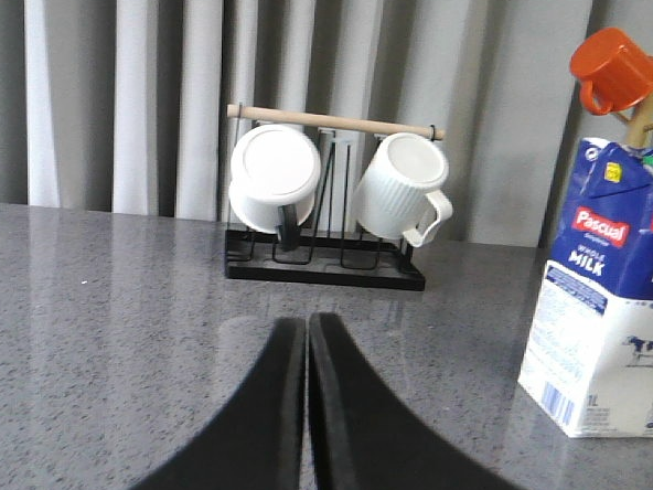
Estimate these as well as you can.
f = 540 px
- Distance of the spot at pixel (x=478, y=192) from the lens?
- The spot at pixel (x=478, y=192) sits about 0.823 meters away.
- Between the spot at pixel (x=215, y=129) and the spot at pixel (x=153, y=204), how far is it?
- Best guess: 0.136 meters.
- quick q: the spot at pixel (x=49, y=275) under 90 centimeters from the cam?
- Yep.
